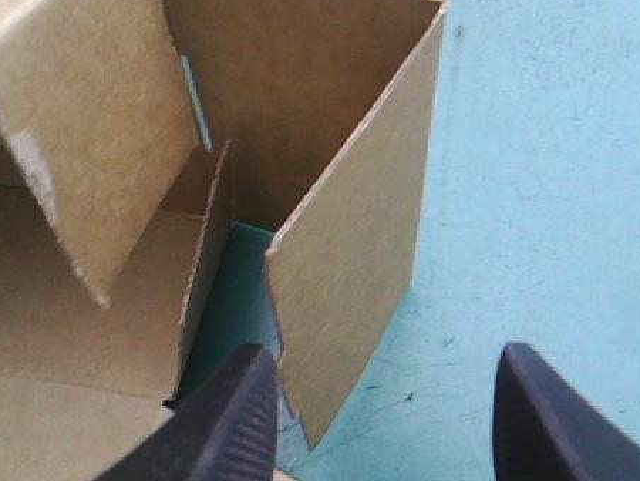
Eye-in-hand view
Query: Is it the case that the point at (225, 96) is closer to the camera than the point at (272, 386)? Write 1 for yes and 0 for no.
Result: 0
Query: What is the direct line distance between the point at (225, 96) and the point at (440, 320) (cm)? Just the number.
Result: 15.6
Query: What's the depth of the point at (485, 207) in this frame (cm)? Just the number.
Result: 37.3
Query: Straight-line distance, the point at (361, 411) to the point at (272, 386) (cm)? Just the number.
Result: 23.6
